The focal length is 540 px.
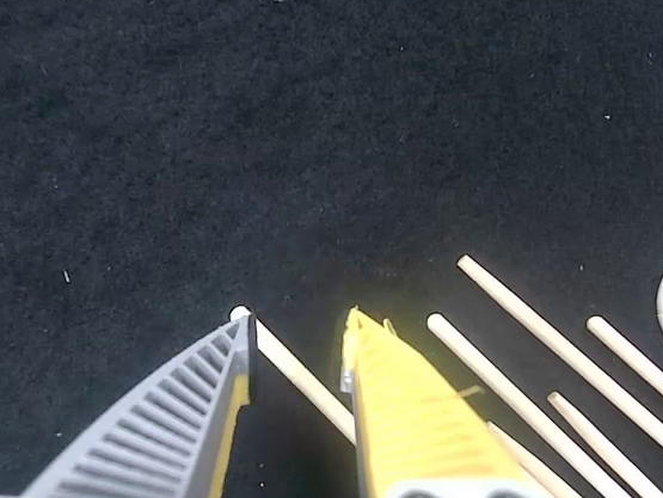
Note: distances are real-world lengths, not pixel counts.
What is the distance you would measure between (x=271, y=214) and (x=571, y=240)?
0.337 ft

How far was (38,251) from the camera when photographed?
0.510 ft

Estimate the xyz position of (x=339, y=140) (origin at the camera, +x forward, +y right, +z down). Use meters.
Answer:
(0.182, 0.003, -0.036)

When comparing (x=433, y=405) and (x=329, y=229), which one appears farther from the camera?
(x=329, y=229)

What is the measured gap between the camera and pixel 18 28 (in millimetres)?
170

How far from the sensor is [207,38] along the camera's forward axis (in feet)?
0.596

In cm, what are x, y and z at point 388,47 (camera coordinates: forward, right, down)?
(19.4, 2.0, -7.1)

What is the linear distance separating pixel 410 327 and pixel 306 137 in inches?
2.77

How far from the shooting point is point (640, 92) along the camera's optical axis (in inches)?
8.28

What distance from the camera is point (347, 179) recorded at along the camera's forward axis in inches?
7.06

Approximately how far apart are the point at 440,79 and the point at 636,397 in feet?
0.409

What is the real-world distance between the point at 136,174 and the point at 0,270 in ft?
0.154

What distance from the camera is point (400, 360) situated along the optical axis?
0.116 metres

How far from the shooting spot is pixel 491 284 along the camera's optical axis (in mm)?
177

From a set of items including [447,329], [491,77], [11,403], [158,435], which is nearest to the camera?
[158,435]

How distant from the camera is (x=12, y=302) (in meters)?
0.151

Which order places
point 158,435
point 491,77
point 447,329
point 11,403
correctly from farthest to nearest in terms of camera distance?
point 491,77, point 447,329, point 11,403, point 158,435

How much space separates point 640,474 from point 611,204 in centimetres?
8.9

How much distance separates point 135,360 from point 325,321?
57 mm

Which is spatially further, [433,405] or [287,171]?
[287,171]

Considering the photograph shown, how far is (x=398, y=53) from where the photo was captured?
0.638 ft

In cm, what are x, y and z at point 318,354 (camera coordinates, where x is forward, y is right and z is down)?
(16.4, -0.4, 3.2)

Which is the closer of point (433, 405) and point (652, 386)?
point (433, 405)
